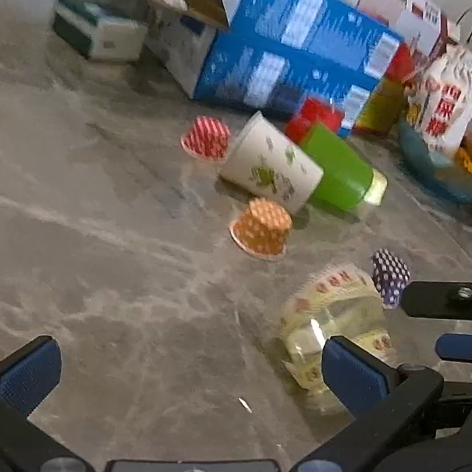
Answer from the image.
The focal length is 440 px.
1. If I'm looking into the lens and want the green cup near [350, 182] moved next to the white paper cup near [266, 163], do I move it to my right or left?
right
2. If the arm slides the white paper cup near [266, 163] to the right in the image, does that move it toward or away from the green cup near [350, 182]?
toward
